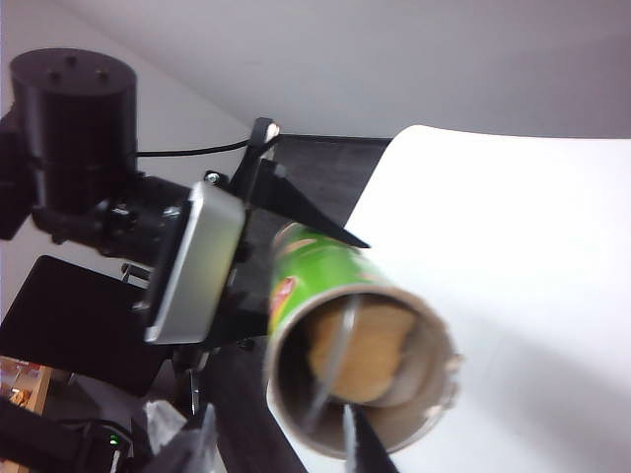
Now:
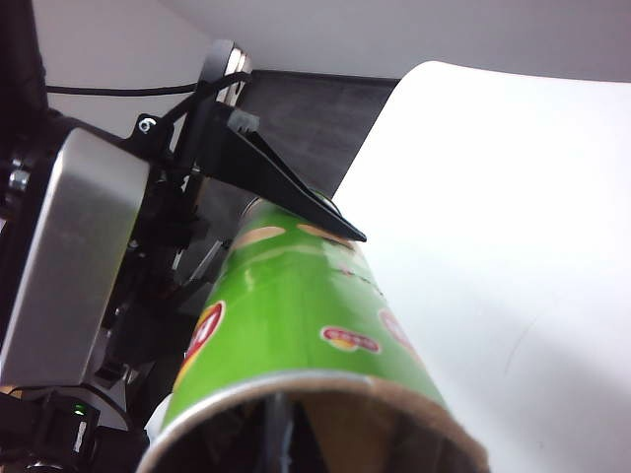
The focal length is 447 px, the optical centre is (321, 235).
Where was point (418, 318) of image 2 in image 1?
hidden
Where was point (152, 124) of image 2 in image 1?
[217, 177]
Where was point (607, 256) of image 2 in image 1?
[562, 273]
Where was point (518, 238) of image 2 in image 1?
[493, 265]
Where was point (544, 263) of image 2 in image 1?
[514, 283]
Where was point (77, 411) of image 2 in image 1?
[112, 441]
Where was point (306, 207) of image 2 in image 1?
moved
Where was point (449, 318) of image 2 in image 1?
hidden
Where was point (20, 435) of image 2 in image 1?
[66, 458]
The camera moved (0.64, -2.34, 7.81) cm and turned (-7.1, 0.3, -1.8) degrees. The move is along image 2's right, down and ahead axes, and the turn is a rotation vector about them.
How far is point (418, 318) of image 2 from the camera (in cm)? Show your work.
Same point in image 1: hidden, so can't triangulate
Depth by eye ≈ 41.4 cm
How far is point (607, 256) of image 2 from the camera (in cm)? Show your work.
Same point in image 1: (562, 273)
Lens distortion: small
Without the rotation = (562, 273) rotated by (7.1, -0.3, 1.8) degrees = (558, 225)
Shift in x = 558 − 607 = -49 px
Pixels from centre = 558 − 321 = 237 px
Depth = (focal length × move right − pixels from centre × move ahead) / shift = (447 × 0.64 − 237 × 7.81) / (-49) = (286.08 − 1850.97) / (-49) = -1564.89 / (-49) = 31.9 cm
